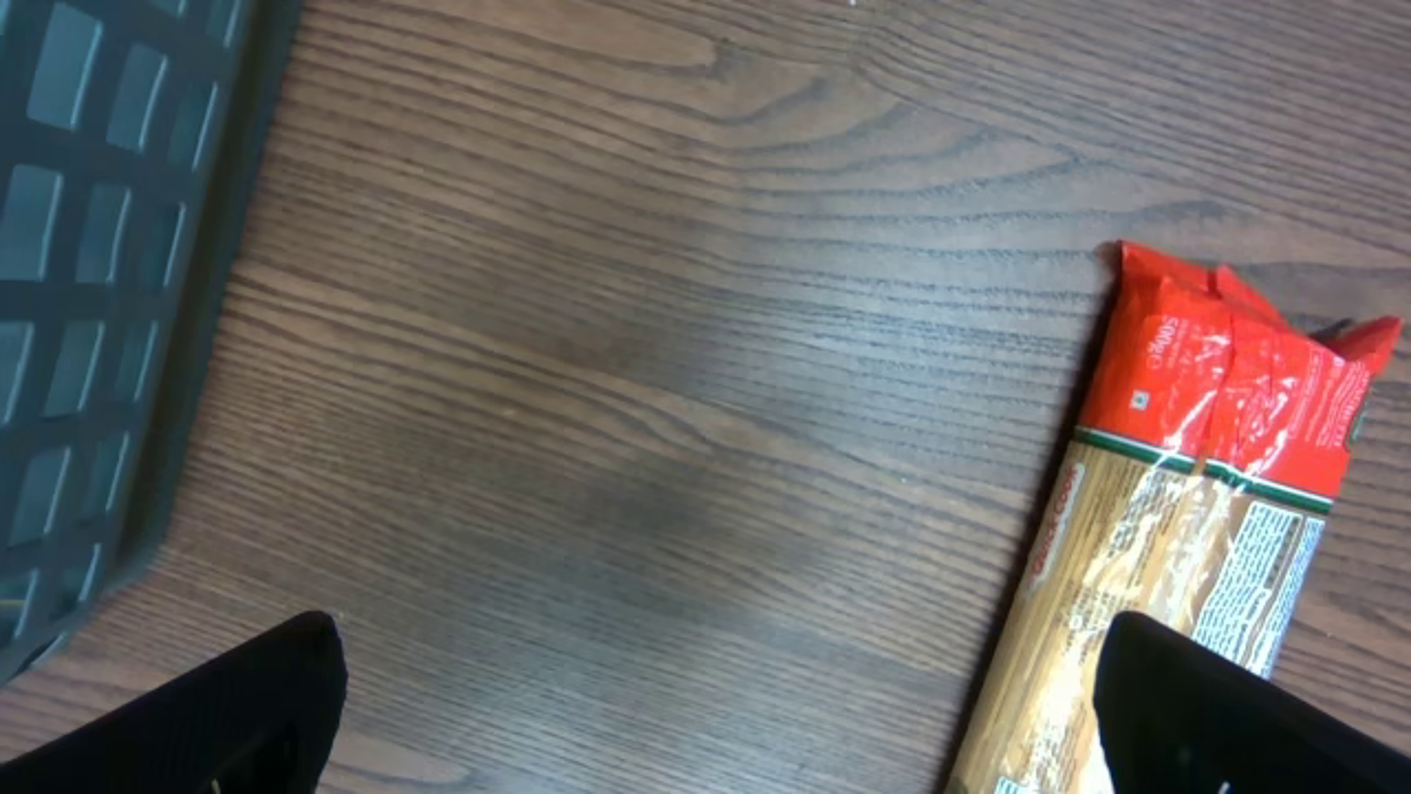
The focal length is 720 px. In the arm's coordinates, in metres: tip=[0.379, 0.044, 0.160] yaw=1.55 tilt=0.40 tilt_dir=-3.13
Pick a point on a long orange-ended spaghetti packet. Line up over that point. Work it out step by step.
Long orange-ended spaghetti packet: pixel (1207, 459)
Where the gripper would land: (711, 465)
Offset right in the picture ~ 0.157 m
Offset up in the picture ~ 0.008 m
Picture right, in the arm's axes = (cos(yaw), sin(yaw)) = (cos(1.55), sin(1.55)) = (0.021, 1.000)
Picture up, in the arm's axes = (-sin(yaw), cos(yaw)) = (-1.000, 0.021)
Move = offset right * picture right + offset up * picture up = 0.157 * (0.021, 1.000) + 0.008 * (-1.000, 0.021) = (-0.005, 0.157) m
Goal = tip + move = (0.379, 0.044) + (-0.005, 0.157) = (0.374, 0.201) m
Distance to move = sqrt((-0.005)**2 + 0.157**2) = 0.157 m
Lined up before the move (within 0.02 m)? 0.157 >= 0.02, so no
